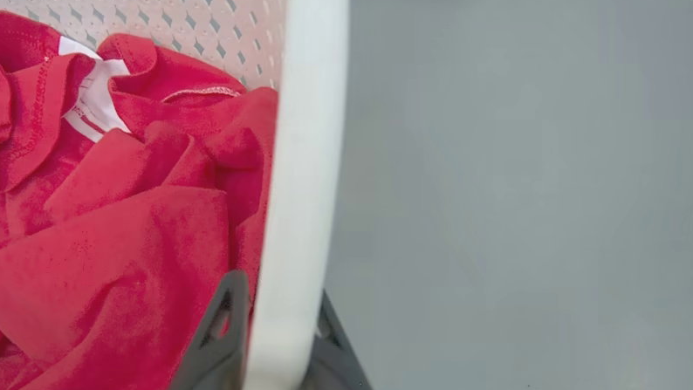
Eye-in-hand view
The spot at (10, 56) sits 16.3 centimeters from the camera.
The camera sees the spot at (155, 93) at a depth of 16.4 centimeters.
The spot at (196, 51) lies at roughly 16.8 centimeters from the camera.
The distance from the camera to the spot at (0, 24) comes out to 16.0 centimeters.
